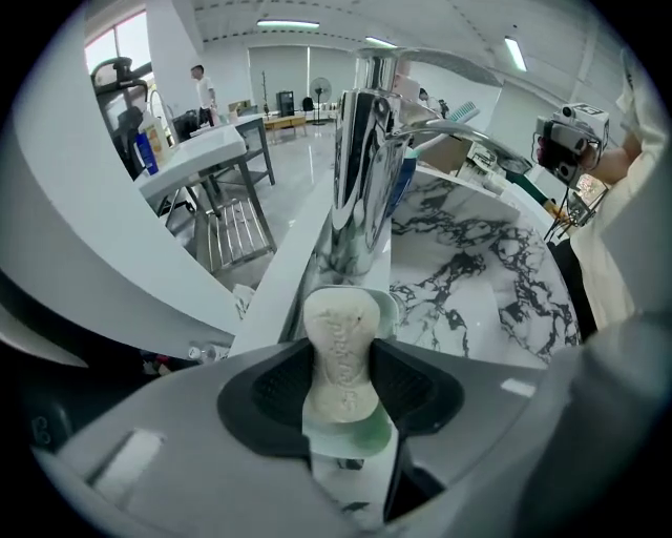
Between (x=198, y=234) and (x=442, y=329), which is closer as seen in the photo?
(x=442, y=329)

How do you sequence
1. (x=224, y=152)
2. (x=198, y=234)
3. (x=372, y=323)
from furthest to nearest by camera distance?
(x=198, y=234), (x=224, y=152), (x=372, y=323)

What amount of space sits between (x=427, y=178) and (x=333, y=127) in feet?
16.500

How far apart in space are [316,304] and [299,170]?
2.208 m

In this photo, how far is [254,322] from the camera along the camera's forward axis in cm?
10.1

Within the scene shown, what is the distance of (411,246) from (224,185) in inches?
86.31

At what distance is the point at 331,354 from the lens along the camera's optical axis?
0.295ft

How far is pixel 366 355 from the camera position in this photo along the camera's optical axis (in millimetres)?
91

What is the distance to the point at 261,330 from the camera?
3.86 inches

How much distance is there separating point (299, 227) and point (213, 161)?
506mm

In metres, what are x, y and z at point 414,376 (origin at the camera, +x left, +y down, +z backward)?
(-0.032, 0.047, -0.056)

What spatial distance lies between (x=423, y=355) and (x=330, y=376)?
2.36 inches

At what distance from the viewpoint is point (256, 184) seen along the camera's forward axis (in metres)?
1.619

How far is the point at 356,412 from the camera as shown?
82 mm

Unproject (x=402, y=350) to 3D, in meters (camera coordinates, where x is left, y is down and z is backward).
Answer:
(-0.033, 0.043, -0.072)

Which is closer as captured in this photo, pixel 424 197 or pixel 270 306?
pixel 270 306

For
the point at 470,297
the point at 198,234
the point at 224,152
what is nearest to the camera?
the point at 470,297

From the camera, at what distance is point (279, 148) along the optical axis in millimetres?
2368

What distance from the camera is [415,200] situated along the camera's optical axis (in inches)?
11.41

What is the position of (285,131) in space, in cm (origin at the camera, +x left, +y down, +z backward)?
(125.5, -320.4, -299.4)

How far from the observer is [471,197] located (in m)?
0.246

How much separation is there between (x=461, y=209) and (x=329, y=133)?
4200 mm

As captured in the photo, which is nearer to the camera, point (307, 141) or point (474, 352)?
point (474, 352)
